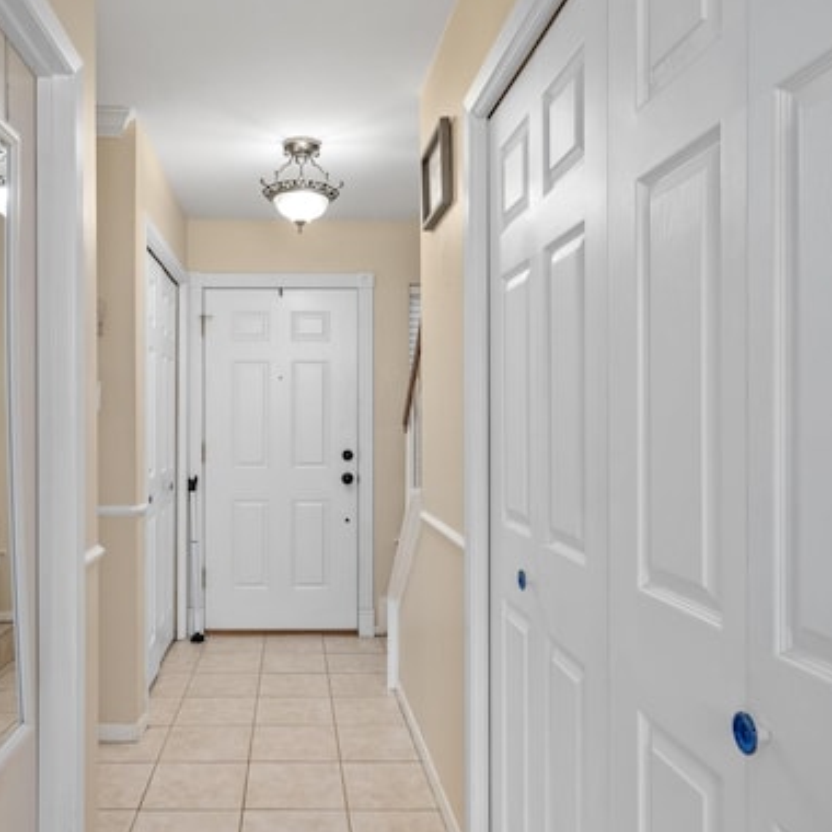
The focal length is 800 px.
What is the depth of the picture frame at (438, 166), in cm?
252.0
